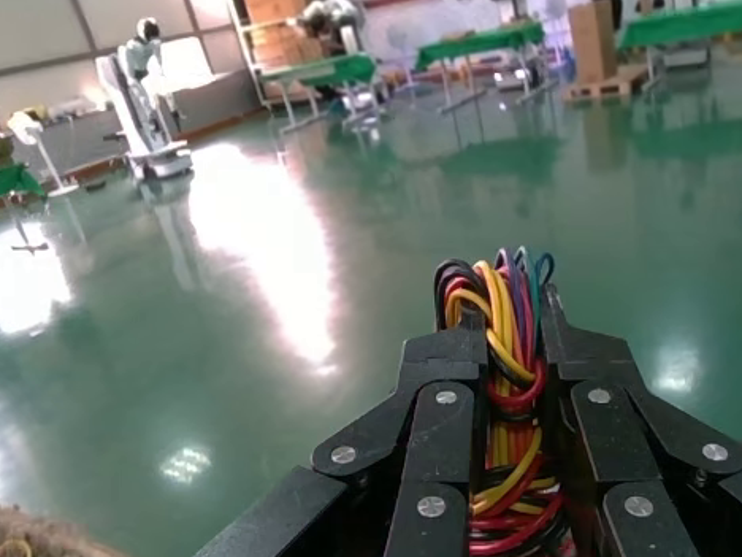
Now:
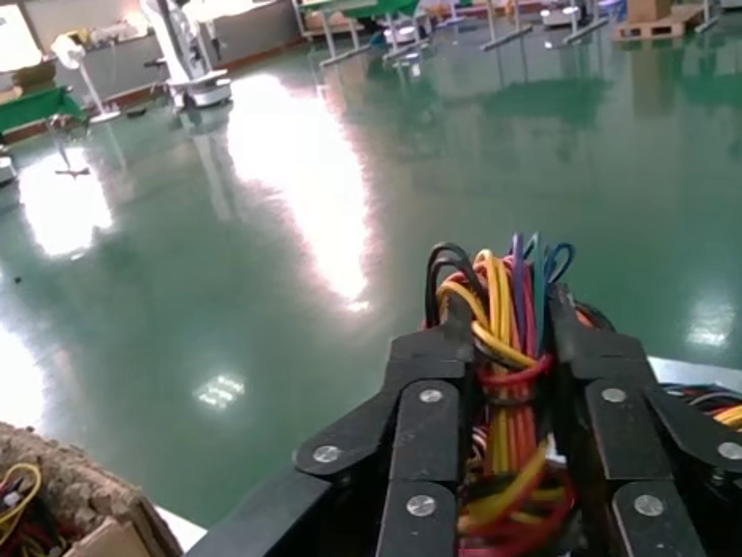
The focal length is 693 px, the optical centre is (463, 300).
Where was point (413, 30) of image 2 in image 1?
[370, 97]
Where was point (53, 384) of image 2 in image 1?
[10, 467]
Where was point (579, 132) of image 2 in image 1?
[537, 189]
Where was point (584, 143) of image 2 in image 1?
[542, 199]
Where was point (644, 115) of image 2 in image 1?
[598, 169]
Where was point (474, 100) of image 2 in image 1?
[433, 162]
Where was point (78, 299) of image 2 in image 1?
[37, 376]
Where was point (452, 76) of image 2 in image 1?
[411, 140]
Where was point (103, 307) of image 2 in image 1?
[65, 383]
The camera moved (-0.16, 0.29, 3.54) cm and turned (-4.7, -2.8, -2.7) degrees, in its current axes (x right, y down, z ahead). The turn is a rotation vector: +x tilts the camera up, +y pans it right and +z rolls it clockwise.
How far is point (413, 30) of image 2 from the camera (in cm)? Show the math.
Match in image 1: (370, 97)
Lens distortion: small
Corrected for the turn = (370, 97) rotated by (4.7, 2.8, 2.7) degrees = (413, 31)
Disparity in y = 31 - 30 = 1 px, too small to triangulate
Depth by eye ~ 868.6 cm
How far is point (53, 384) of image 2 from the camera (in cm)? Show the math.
Match in image 1: (10, 467)
Lens distortion: small
Corrected for the turn = (10, 467) rotated by (4.7, 2.8, 2.7) degrees = (57, 384)
Disparity in x = 57 - 53 = 4 px, too small to triangulate
Depth by eye ~ 259.2 cm
